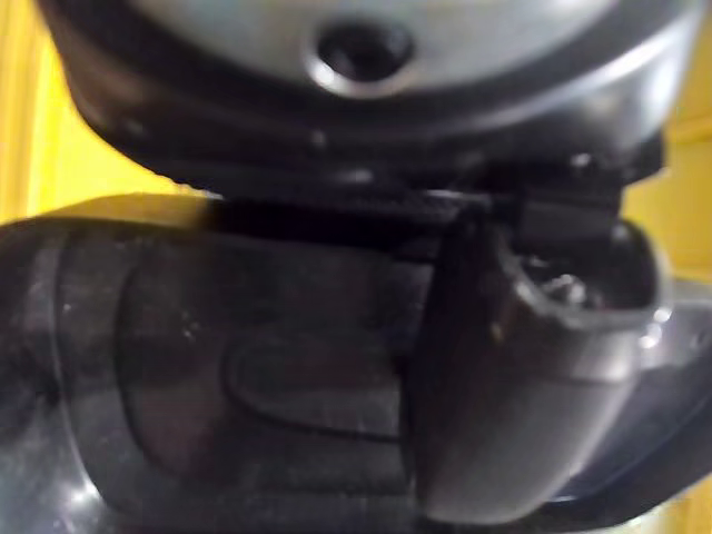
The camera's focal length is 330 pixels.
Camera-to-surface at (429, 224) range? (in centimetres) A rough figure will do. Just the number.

8

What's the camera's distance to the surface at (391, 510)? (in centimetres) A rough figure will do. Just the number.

12

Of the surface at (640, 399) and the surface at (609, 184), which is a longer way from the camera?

surface at (640, 399)

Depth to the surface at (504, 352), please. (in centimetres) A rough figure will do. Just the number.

5

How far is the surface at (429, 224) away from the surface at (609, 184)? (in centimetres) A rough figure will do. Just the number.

4

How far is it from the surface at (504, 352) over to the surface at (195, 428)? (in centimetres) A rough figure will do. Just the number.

11

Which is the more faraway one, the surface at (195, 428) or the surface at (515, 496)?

surface at (195, 428)

